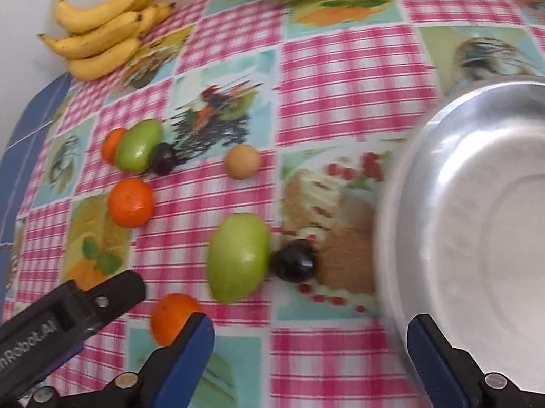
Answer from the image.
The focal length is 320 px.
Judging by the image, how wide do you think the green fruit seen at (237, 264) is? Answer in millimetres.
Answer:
36 mm
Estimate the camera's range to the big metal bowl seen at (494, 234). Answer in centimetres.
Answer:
16.6 cm
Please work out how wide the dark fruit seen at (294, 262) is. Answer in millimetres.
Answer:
25 mm
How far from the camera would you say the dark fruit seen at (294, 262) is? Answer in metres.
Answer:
0.170 m
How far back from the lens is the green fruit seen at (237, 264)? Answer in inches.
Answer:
6.6 in
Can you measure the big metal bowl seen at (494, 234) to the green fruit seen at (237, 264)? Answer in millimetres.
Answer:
151 mm
